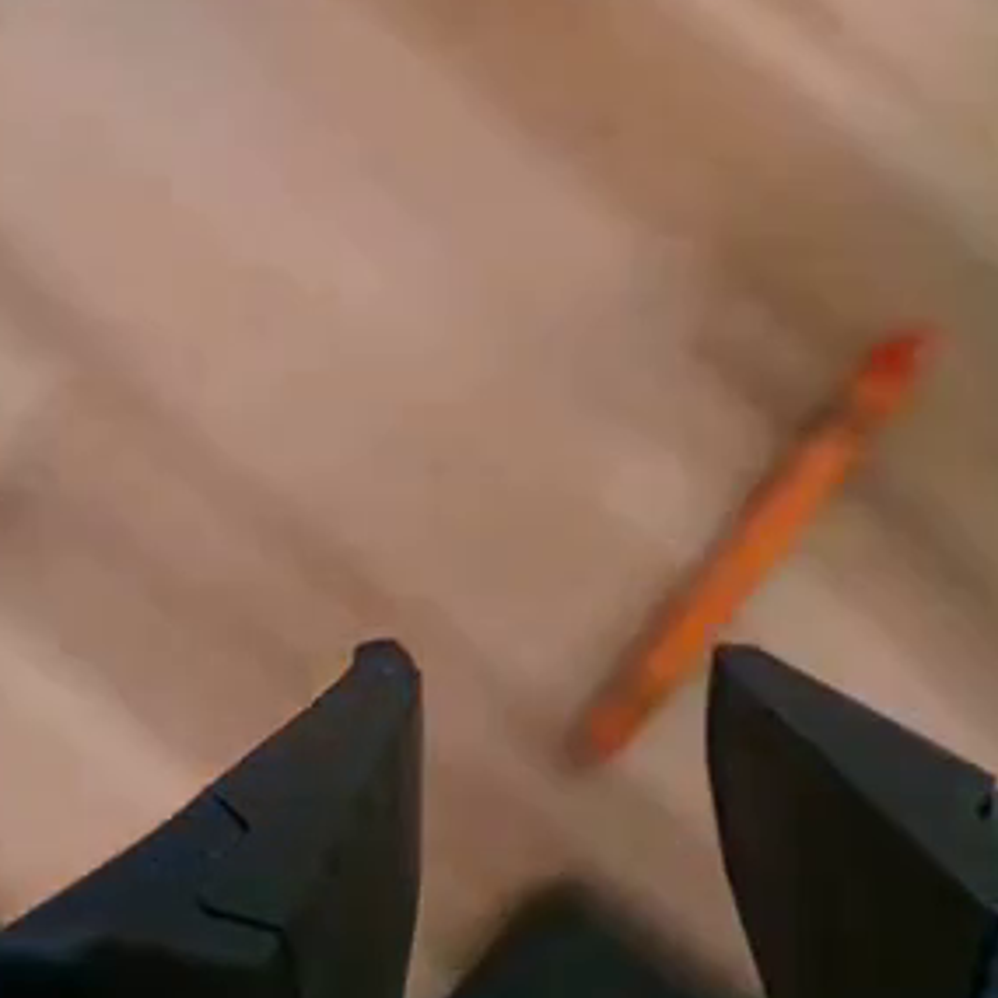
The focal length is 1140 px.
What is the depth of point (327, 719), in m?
0.086
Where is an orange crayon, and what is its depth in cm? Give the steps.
Pixel: (754, 544)
Opposite edges: (578, 764), (922, 331)
Apparent size = √((922 - 578)² + (764 - 331)²) = 553 px
Physical size ≈ 9.9 cm
Depth = focal length × physical size / apparent size = 1140 × 9.9 / 553 = 20.4 cm
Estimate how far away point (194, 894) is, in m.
0.060
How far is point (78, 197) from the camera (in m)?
0.208
